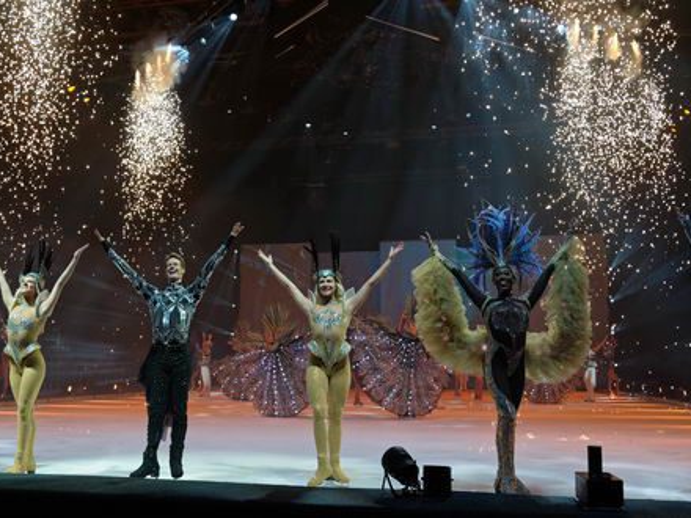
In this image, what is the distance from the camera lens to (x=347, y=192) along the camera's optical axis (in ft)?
61.5

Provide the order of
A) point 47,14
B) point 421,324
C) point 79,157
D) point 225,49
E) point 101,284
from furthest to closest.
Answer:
point 101,284
point 79,157
point 225,49
point 47,14
point 421,324

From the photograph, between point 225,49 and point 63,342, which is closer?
point 225,49

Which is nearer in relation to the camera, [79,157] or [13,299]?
[13,299]

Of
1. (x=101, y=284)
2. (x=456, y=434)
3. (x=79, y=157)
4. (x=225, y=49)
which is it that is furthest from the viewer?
(x=101, y=284)

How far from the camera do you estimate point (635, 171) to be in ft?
53.7

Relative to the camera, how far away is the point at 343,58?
1429 cm

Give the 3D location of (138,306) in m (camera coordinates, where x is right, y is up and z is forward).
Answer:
(-5.47, -1.27, 20.84)

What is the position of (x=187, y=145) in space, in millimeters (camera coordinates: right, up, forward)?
(-3504, 2526, 17468)

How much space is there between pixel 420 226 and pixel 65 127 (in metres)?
8.11

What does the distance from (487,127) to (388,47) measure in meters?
3.51

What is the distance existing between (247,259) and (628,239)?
30.5ft

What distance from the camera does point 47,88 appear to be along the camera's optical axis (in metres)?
13.9

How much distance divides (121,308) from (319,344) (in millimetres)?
15647

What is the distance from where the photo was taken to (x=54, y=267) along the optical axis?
1721cm

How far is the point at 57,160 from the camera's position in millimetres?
16358

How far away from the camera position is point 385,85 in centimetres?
1500

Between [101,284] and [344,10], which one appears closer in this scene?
[344,10]

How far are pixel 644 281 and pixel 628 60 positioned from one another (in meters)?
6.90

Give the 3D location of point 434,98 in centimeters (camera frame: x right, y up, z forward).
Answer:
(177, 322, 1586)

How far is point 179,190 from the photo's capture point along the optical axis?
61.7ft

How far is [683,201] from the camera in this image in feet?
49.4

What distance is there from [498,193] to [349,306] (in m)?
12.3
